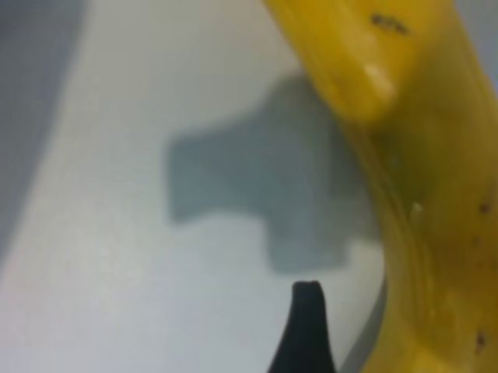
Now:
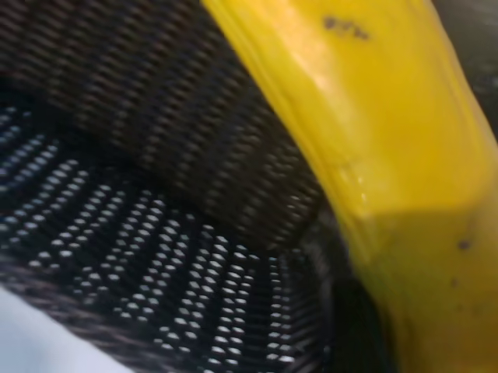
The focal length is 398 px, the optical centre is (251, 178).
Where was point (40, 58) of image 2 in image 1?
out of view
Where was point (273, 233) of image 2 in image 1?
out of view
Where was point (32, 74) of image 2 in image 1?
out of view
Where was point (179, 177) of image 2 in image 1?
out of view
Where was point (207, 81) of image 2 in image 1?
out of view
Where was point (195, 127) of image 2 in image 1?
out of view
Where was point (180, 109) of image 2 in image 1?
out of view
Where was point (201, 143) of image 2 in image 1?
out of view
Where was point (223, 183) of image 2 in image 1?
out of view
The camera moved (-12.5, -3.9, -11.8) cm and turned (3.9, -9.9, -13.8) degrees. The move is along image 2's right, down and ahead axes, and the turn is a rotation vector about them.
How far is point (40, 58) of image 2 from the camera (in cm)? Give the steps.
In image 1: out of view, so can't triangulate
Estimated depth ≈ 22.5 cm
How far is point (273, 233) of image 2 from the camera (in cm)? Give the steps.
In image 1: out of view, so can't triangulate
Estimated depth ≈ 22.5 cm
